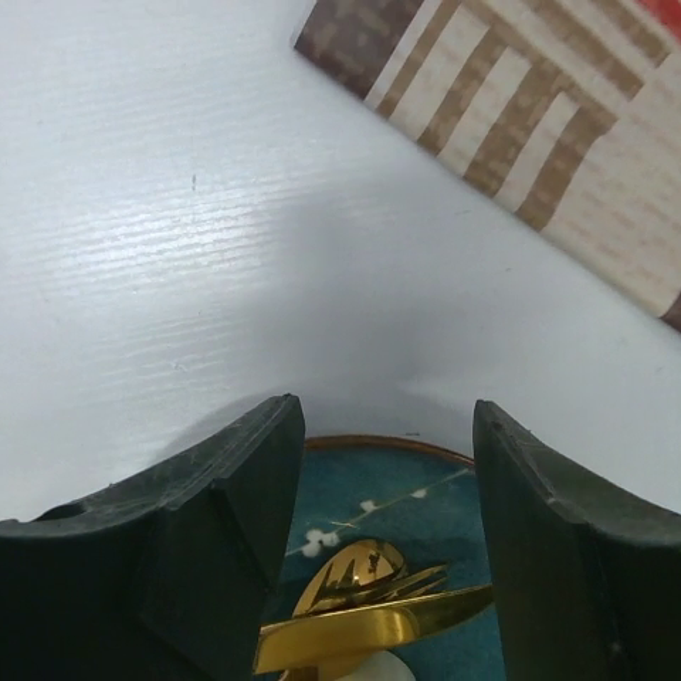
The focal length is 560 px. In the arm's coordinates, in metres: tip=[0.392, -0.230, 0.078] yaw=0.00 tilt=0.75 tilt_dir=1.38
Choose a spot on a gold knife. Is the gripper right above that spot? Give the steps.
Gold knife: pixel (301, 641)
Where the gripper would land: (355, 363)
Error right in the image ~ -0.022 m
Error up in the image ~ -0.089 m
Image right, in the arm's axes = (cos(yaw), sin(yaw)) = (cos(0.00), sin(0.00)) = (1.000, 0.000)
Image up, in the arm's axes = (-sin(yaw), cos(yaw)) = (0.000, 1.000)
Move = error right * image right + error up * image up = -0.022 * (1.000, 0.000) + (-0.089) * (0.000, 1.000) = (-0.022, -0.089) m
Goal = tip + move = (0.392, -0.230) + (-0.022, -0.089) = (0.370, -0.319) m
Length of the move = sqrt((-0.022)**2 + (-0.089)**2) = 0.092 m
Lined up (within 0.02 m)? 0.092 >= 0.02, so no
